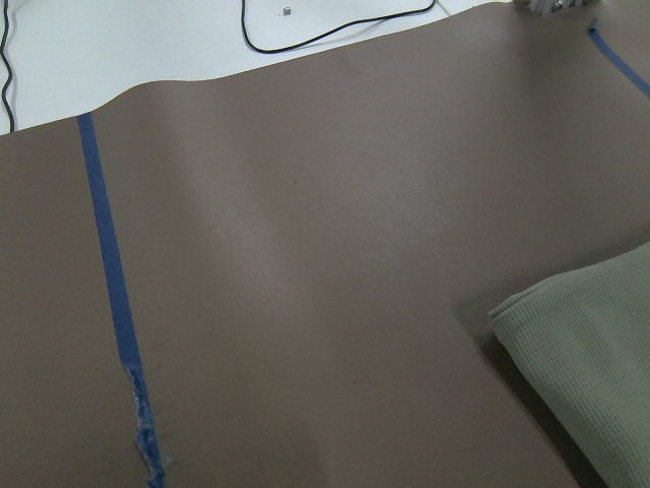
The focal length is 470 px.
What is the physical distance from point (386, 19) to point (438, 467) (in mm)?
523

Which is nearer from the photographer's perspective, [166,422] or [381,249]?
[166,422]

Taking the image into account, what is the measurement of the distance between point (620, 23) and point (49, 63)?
581mm

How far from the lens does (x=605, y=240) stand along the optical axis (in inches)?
11.23

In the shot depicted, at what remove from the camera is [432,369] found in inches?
9.62

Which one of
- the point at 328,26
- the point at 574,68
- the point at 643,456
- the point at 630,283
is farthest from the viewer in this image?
the point at 328,26

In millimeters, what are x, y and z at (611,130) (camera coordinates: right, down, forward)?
(202, -82, 333)

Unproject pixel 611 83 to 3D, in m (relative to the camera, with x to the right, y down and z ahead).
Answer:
(0.218, -0.124, 0.359)

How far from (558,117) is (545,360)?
18.8cm

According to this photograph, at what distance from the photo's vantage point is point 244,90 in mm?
355

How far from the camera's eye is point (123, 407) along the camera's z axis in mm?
236

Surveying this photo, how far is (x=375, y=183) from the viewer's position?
309 millimetres

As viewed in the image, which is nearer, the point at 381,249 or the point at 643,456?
the point at 643,456

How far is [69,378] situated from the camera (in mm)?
243

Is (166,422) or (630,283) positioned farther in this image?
(630,283)

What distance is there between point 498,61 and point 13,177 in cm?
36.3

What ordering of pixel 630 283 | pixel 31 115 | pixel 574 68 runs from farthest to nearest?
pixel 31 115, pixel 574 68, pixel 630 283

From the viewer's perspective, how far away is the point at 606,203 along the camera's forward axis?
0.299m

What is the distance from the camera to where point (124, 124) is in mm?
337

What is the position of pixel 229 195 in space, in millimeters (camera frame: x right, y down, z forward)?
(-62, -33, 304)

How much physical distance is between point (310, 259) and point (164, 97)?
0.585 ft

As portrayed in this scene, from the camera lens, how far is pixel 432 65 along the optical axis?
0.370 m

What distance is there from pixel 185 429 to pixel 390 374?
0.105 metres
